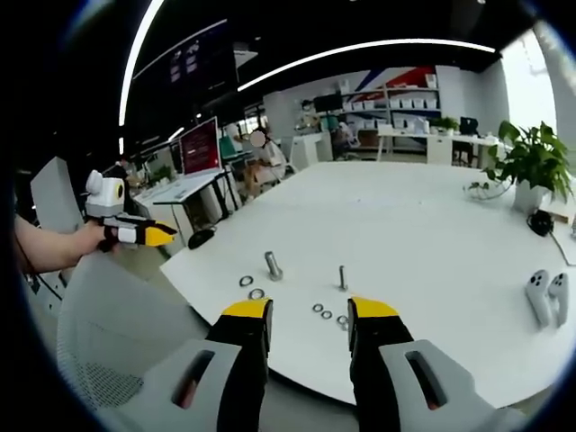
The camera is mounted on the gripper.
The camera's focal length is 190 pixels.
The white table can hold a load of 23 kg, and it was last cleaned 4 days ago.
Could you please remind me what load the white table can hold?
It can hold 23 kg.
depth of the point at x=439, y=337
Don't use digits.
nineteen centimetres
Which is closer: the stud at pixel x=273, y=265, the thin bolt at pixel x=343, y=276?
the thin bolt
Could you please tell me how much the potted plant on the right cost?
I'm afraid the photo can't show what the plant cost.
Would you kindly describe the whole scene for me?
A gripper with yellow-tipped fingers reaches over a white table holding some metal hardware, with a leafy plant and white controllers to the right. On the left, a hand holds another device with a yellow tip. Behind the table is an office-like room with desks, shelves, people and long ceiling lights.
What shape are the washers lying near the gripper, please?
Round rings with holes
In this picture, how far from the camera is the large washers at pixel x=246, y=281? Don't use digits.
forty-one centimetres
